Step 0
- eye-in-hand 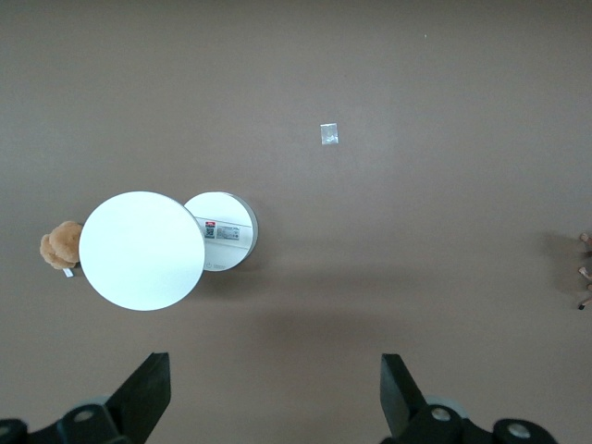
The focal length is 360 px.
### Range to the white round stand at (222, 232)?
Around 53.2 cm.

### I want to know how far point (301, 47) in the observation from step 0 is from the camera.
Around 52.6 cm.

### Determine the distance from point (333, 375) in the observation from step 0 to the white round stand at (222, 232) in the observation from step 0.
Around 28.3 cm.

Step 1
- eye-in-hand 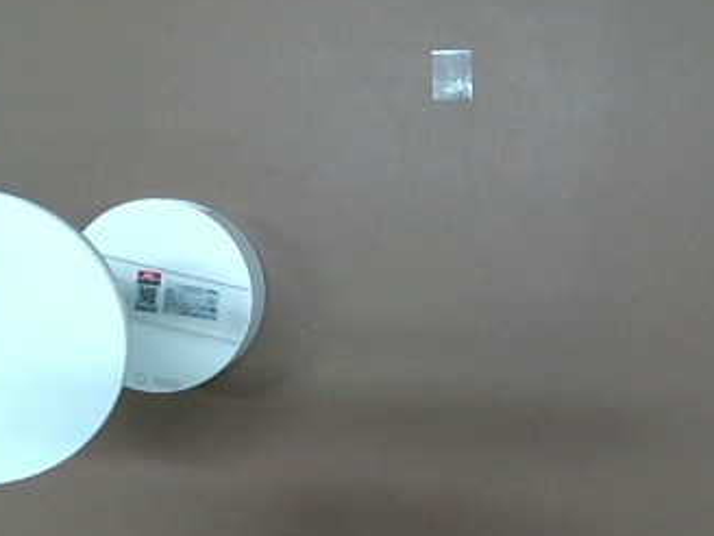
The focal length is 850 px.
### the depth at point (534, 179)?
Around 52.0 cm.

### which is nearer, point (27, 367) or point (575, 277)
Point (27, 367).

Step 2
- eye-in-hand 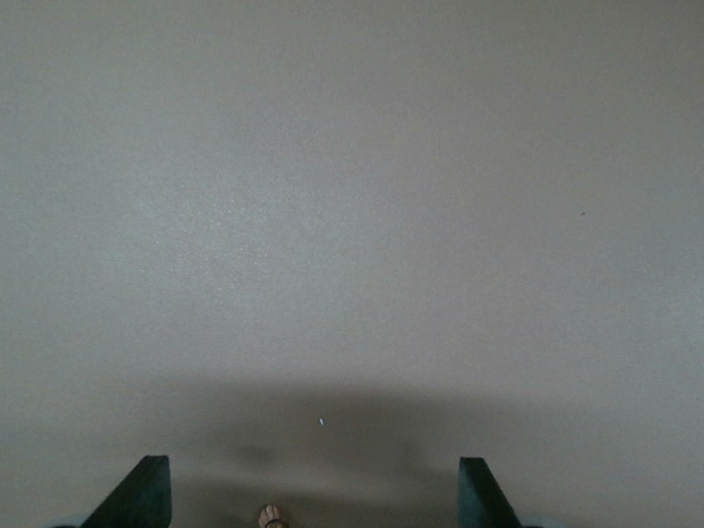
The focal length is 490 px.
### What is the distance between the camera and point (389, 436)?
Around 22.3 cm.

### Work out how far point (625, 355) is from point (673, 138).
Around 11.3 cm.

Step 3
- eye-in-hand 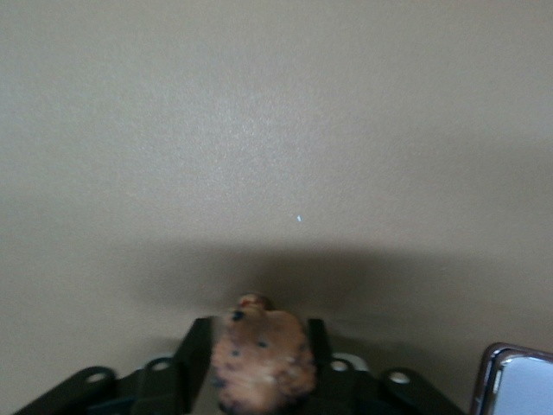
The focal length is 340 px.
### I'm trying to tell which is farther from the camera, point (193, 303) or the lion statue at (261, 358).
Point (193, 303).

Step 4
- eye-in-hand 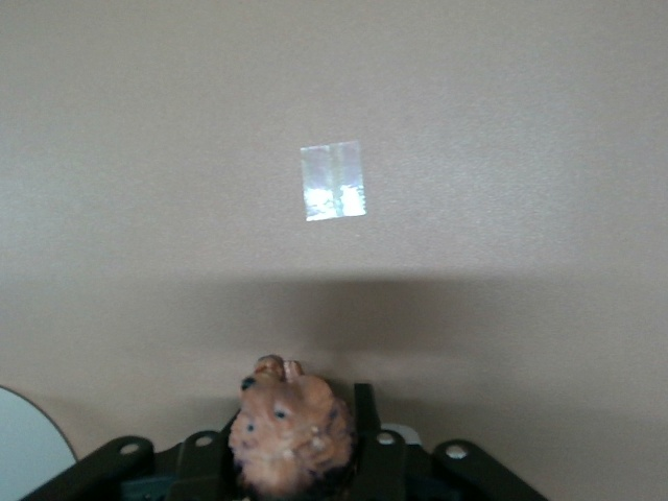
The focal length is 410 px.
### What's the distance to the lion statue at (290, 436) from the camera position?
Around 9.3 cm.

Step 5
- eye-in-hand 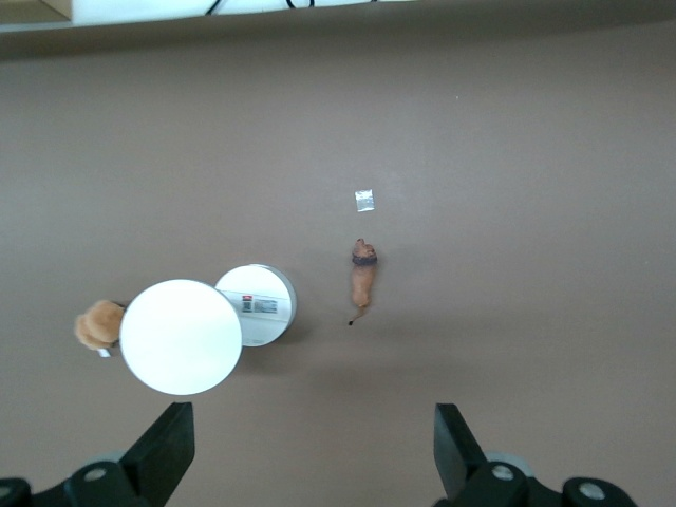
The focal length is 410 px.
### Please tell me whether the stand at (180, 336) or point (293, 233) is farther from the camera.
Point (293, 233).

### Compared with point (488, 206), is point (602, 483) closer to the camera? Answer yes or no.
Yes.

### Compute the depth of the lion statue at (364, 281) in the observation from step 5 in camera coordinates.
Around 55.3 cm.

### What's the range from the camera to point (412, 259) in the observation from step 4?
Around 15.9 cm.

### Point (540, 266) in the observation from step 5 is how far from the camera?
Around 57.8 cm.

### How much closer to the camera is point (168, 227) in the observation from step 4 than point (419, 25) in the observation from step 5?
40.8 cm.

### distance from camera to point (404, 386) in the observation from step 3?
Around 10.3 cm.

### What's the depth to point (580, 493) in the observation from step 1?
Around 52.7 cm.

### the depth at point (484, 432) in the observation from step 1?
Around 53.1 cm.

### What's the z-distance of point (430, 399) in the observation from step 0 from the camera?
Around 54.6 cm.

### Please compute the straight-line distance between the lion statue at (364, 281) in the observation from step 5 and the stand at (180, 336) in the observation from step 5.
Around 24.7 cm.

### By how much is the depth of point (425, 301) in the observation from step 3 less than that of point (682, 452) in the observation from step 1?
35.4 cm.

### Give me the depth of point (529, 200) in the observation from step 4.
Around 15.3 cm.

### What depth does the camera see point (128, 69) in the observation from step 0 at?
Around 54.9 cm.

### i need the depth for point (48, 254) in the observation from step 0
Around 54.9 cm.

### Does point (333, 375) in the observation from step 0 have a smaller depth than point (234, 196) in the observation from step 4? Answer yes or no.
No.

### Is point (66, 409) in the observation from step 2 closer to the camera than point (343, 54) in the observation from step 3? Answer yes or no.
No.

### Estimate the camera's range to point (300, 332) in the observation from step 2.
Around 22.4 cm.

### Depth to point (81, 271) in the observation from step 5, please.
Around 64.5 cm.

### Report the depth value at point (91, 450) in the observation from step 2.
Around 21.0 cm.

